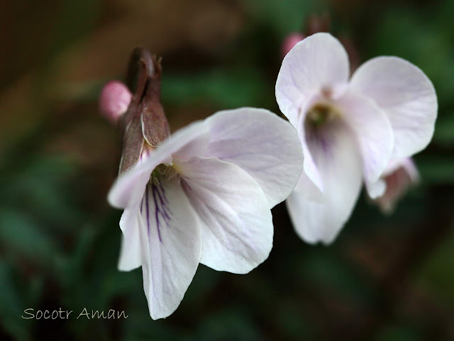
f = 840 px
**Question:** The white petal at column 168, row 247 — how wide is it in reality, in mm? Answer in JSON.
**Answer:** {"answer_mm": 6}

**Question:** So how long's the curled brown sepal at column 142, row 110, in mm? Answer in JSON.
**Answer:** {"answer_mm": 12}

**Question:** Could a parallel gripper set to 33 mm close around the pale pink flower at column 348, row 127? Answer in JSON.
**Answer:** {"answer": true}

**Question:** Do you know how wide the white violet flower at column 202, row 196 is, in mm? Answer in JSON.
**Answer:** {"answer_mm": 22}

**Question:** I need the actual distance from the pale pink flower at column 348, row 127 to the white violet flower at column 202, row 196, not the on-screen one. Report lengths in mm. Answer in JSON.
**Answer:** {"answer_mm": 22}

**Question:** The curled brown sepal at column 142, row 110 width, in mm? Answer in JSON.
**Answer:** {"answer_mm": 4}

